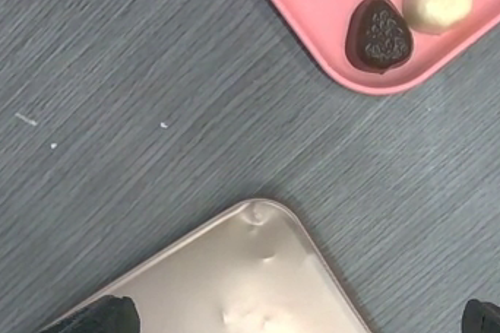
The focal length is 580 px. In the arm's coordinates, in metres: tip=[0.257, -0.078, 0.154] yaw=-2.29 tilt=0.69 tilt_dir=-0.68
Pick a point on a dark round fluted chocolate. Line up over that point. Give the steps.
Dark round fluted chocolate: at (379, 40)
Where the gripper would land: (310, 222)
Offset right in the picture ≈ 0.031 m
Offset up in the picture ≈ 0.084 m
Picture right, in the arm's axes = (cos(yaw), sin(yaw)) = (cos(-2.29), sin(-2.29)) = (-0.659, -0.752)
Picture up, in the arm's axes = (-sin(yaw), cos(yaw)) = (0.752, -0.659)
Move = offset right × picture right + offset up × picture up = 0.031 × (-0.659, -0.752) + 0.084 × (0.752, -0.659) = (0.043, -0.079) m
Goal = tip + move = (0.257, -0.078) + (0.043, -0.079) = (0.300, -0.157) m
Length of the move = √(0.043² + (-0.079)²) = 0.090 m
Already lined up (within 0.02 m)? 0.090 ≥ 0.02, so no
